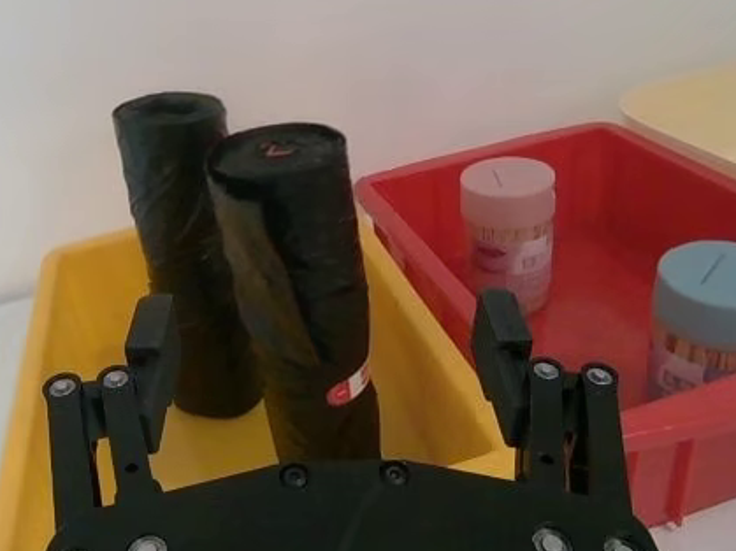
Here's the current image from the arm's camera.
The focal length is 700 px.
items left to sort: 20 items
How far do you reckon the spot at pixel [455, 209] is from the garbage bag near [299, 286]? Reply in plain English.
From the spot at pixel [455, 209] to the garbage bag near [299, 286] it is 23.8 cm.
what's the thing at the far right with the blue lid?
it's a small see-through container with what look like thin sticks inside.
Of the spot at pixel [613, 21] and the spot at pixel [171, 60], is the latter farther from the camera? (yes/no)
no
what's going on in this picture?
a black robot gripper is held over a yellow bin with two black plastic rolls in it, next to a red bin holding two small lidded containers.
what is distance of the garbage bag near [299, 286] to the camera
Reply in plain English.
The garbage bag near [299, 286] sits 22.5 cm from the camera.
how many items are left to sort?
there are 20 items left to sort.
